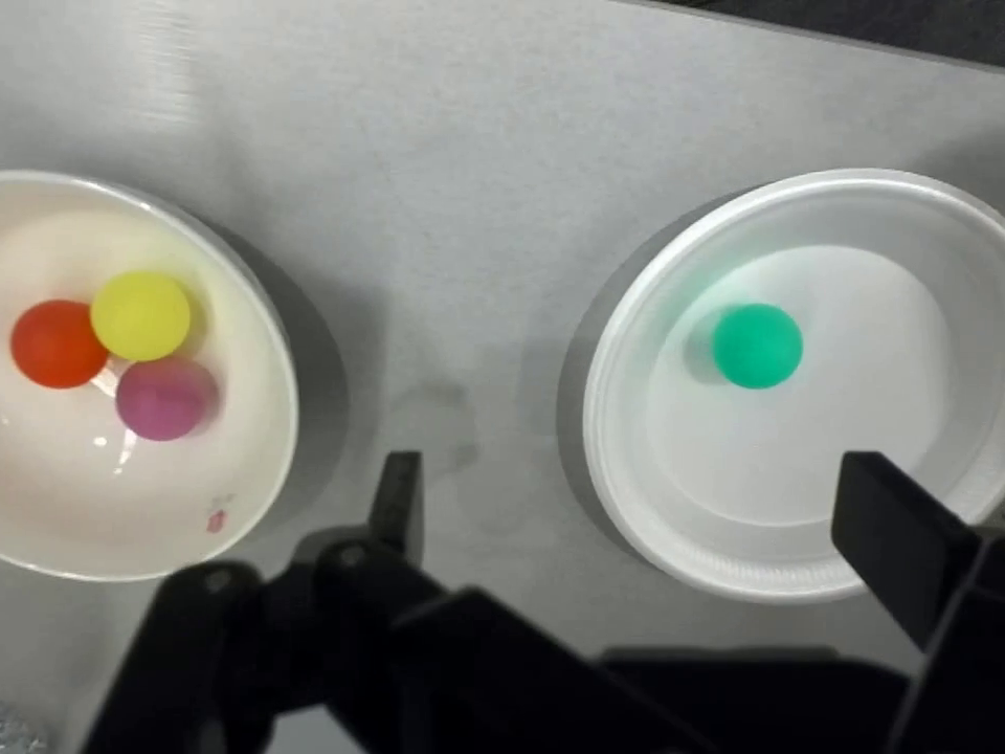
Edge to edge, how wide is the green ball?
A) 0.040 meters
B) 0.025 meters

A

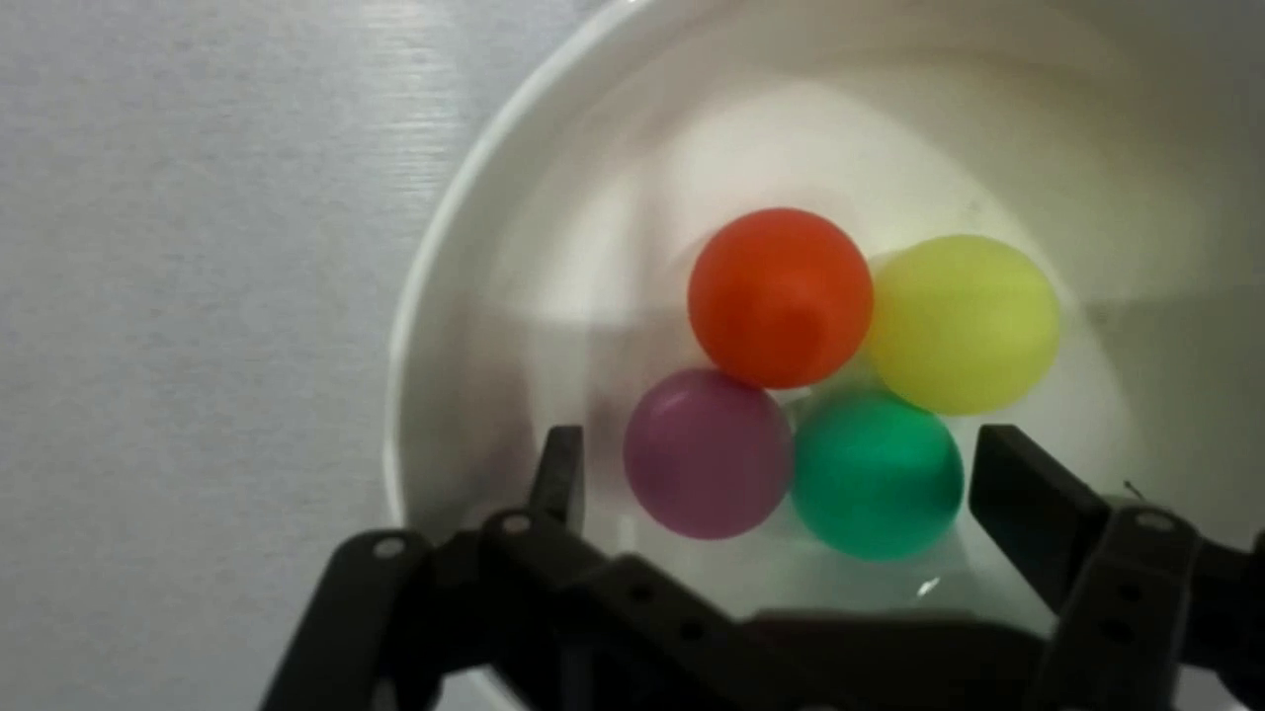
Edge to edge, how wide is the purple ball located at (707, 453)?
A) 0.022 meters
B) 0.040 meters

B

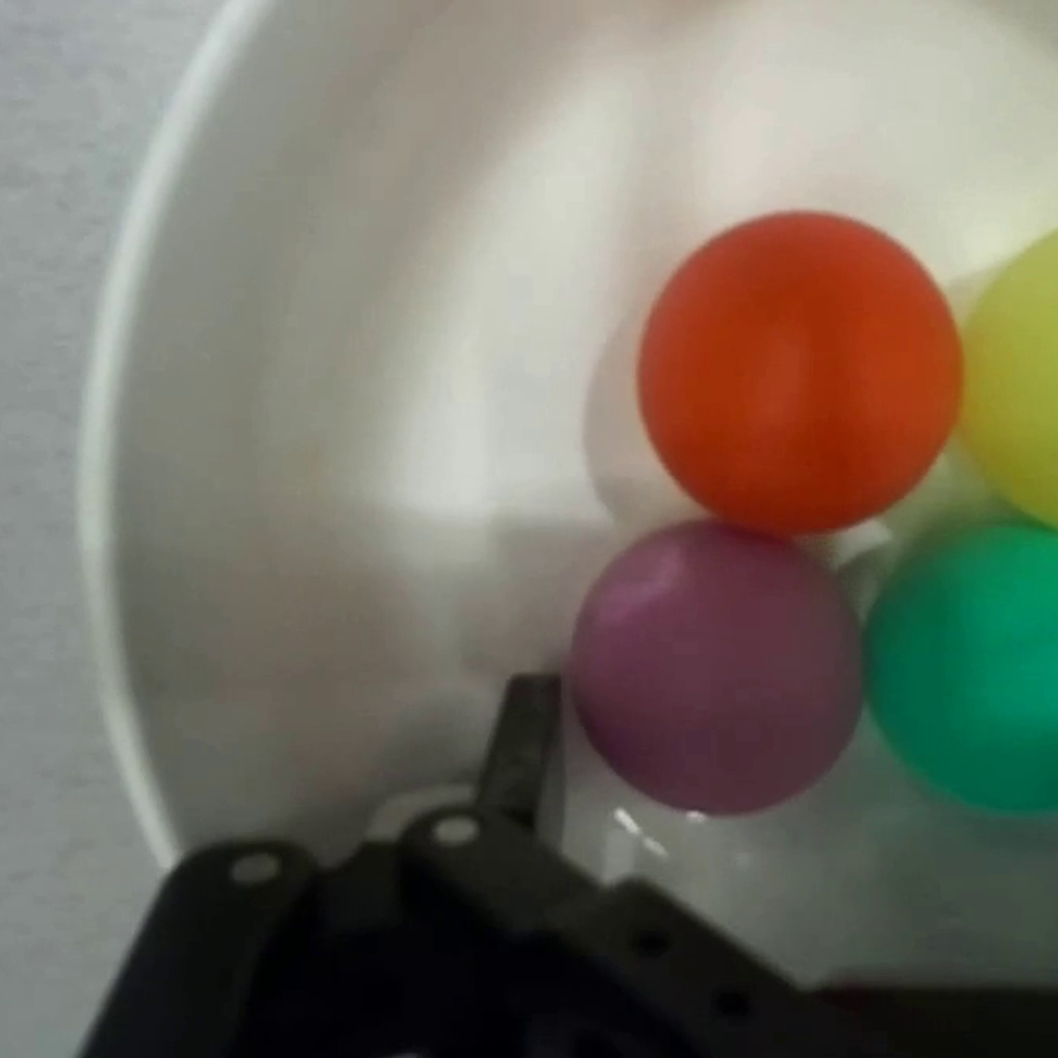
Edge to edge, how wide is the red ball located at (800, 374)?
A) 0.061 meters
B) 0.039 meters
C) 0.015 meters
D) 0.024 meters

B

